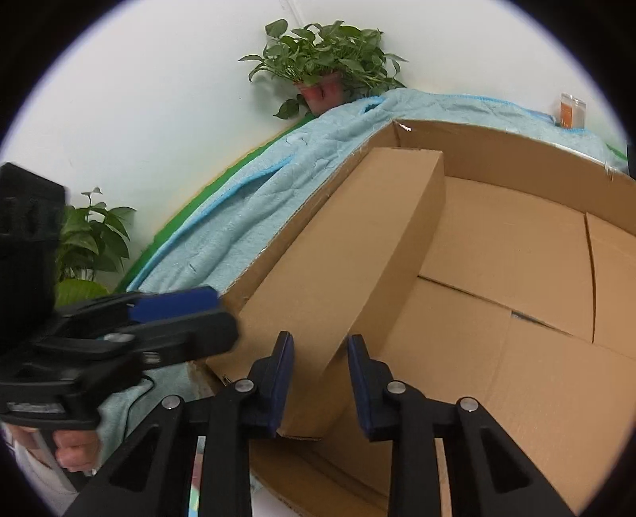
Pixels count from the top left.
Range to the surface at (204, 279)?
~11.9 in

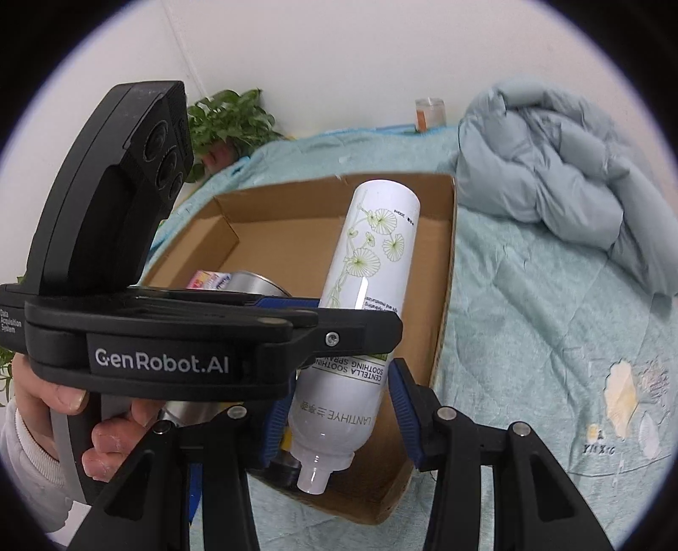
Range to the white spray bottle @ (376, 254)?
~4.9 in

